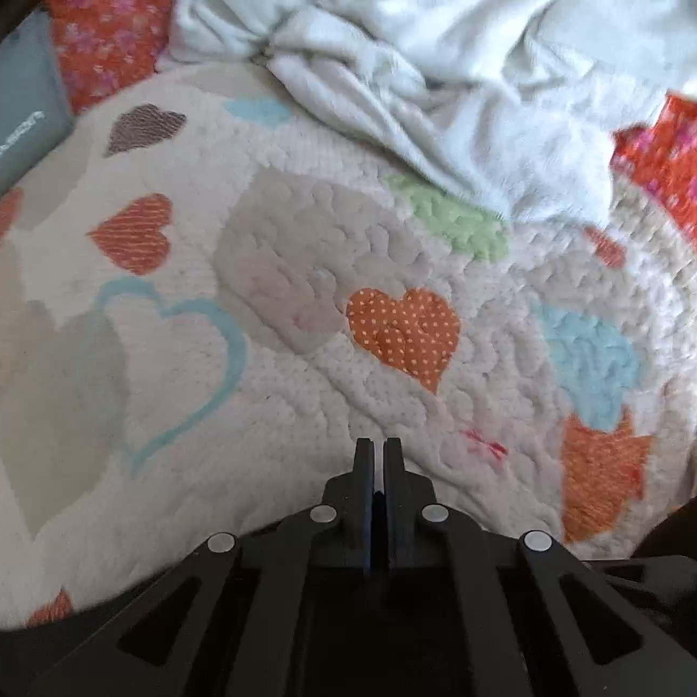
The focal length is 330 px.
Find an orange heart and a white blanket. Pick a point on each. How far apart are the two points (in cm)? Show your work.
Orange heart: at (406, 332), depth: about 16.5 cm
White blanket: at (460, 96), depth: about 17.9 cm
Gap across the image: about 18.6 cm
Depth gap = 17.9 - 16.5 = 1.4 cm
Distance = sqrt(gap across the image^2 + depth gap^2) = sqrt(18.6^2 + 1.4^2) = 18.7 cm
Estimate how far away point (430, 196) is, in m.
0.203
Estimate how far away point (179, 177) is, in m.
0.163
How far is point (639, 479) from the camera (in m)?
0.166
